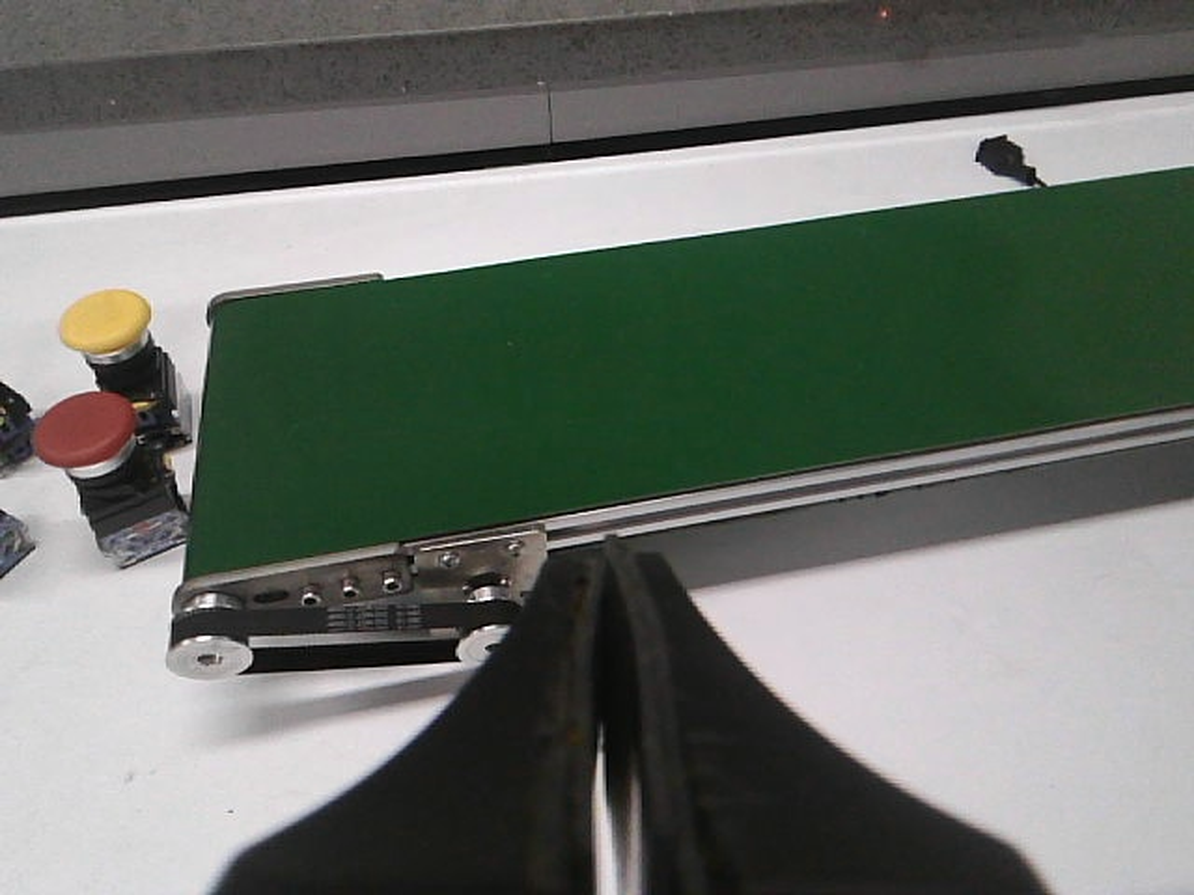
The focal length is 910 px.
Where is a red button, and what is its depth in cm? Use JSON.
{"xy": [88, 427], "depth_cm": 36.3}
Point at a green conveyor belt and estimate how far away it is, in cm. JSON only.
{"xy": [528, 390], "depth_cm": 38.4}
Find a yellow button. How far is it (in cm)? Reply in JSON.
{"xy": [105, 321], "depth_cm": 40.5}
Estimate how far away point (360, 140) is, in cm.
59.1
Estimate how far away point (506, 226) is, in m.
0.57
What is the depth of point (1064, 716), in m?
0.36
